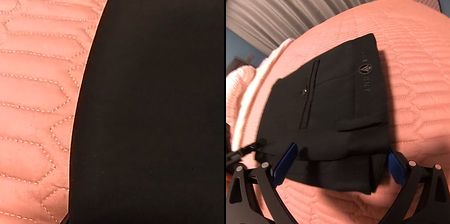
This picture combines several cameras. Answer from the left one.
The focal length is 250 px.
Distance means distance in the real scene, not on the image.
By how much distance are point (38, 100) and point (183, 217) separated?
0.09 m

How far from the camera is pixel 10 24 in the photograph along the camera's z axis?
158 millimetres

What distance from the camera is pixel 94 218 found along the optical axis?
0.309 ft

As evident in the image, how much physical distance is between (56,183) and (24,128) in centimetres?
3.3

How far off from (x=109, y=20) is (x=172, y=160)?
0.09 metres

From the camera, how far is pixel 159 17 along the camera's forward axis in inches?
5.83

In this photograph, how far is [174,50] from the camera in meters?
0.14

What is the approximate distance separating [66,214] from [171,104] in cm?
7.3

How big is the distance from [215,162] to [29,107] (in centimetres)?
9.9

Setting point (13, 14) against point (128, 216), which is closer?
point (128, 216)

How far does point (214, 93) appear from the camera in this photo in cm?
12.4

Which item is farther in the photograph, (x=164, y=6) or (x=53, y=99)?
(x=164, y=6)

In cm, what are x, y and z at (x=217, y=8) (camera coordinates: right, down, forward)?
(7.1, -7.8, 15.8)

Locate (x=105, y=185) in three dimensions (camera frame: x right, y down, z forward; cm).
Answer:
(-0.4, 3.0, 10.1)

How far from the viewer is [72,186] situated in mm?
102

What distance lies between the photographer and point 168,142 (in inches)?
4.33

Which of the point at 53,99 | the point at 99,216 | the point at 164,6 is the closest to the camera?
the point at 99,216

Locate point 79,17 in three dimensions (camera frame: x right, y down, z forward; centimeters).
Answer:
(-2.5, -6.6, 16.5)

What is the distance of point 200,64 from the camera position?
132 mm

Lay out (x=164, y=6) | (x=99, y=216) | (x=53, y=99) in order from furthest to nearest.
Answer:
(x=164, y=6) → (x=53, y=99) → (x=99, y=216)

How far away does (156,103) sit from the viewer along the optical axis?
119mm

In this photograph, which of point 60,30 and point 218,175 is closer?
point 218,175

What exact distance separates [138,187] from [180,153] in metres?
0.03
